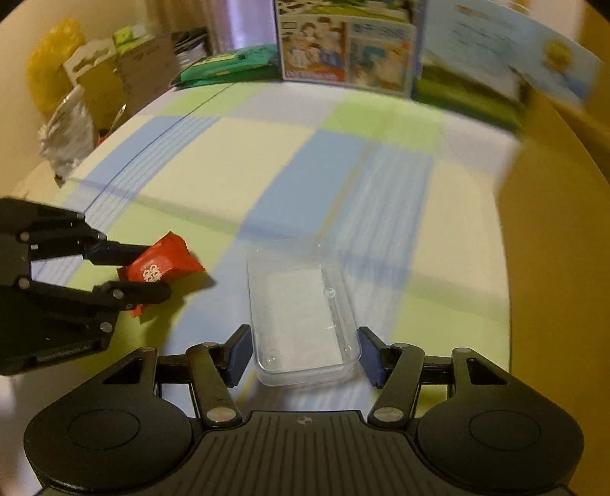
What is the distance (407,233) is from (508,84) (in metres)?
0.309

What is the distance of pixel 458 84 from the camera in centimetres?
31.0

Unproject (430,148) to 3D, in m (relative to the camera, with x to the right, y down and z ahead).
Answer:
(0.151, -0.137, 0.297)

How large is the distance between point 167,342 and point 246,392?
0.069 m

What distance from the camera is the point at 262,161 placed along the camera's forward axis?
290 millimetres

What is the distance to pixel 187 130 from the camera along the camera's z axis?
0.347 meters

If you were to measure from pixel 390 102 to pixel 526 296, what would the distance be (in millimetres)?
337

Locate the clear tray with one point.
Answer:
(301, 305)

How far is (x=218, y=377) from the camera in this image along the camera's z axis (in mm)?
74

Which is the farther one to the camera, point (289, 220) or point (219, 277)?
point (289, 220)

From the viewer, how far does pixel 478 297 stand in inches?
7.52

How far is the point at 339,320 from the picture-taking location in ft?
0.623

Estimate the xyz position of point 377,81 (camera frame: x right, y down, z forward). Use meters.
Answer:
(0.114, -0.281, 0.366)

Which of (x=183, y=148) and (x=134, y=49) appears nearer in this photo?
(x=183, y=148)

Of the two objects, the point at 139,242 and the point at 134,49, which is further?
the point at 134,49

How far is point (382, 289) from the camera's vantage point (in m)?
0.201

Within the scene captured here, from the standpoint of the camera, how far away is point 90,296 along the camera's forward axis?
121mm

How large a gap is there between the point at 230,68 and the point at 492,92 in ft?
1.421
